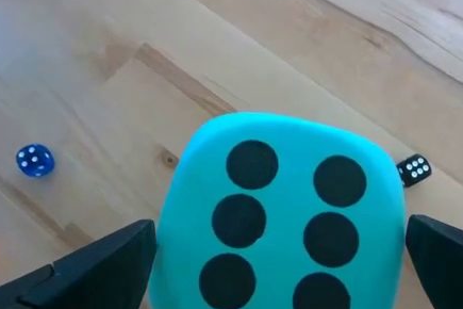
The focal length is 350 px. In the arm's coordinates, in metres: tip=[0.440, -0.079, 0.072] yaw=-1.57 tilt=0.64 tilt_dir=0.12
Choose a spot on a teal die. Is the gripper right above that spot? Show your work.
Teal die: pixel (280, 239)
Going straight down, the gripper lands at: (290, 237)
Gap right in the picture ≈ -0.003 m
Gap up in the picture ≈ 0.000 m
Picture right, in the arm's axes = (cos(yaw), sin(yaw)) = (cos(-1.57), sin(-1.57)) = (0.001, -1.000)
Picture up, in the arm's axes = (-sin(yaw), cos(yaw)) = (1.000, 0.001)
Move = gap right × picture right + gap up × picture up = -0.003 × (0.001, -1.000) + 0.000 × (1.000, 0.001) = (0.000, 0.003) m
Target = tip + move = (0.440, -0.079) + (0.000, 0.003) = (0.440, -0.076) m
Distance to move = √(0.000² + 0.003²) = 0.003 m
Lined up (within 0.02 m)? 0.003 < 0.02, so yes
